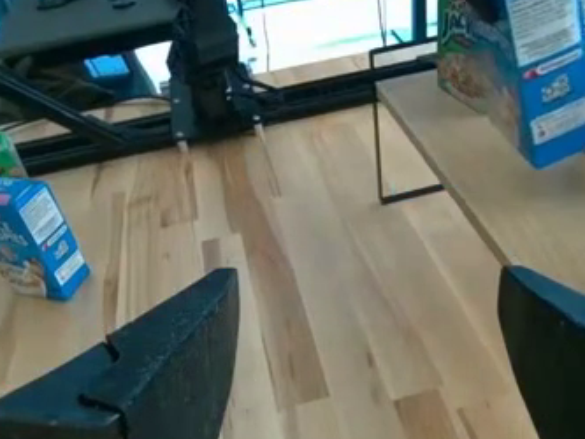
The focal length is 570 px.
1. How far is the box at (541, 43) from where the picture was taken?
0.299 metres
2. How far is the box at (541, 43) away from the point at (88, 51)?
0.955 metres
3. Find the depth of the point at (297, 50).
2.950 metres
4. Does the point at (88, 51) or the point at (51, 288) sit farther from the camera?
the point at (88, 51)
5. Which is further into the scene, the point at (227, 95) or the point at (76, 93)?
the point at (76, 93)
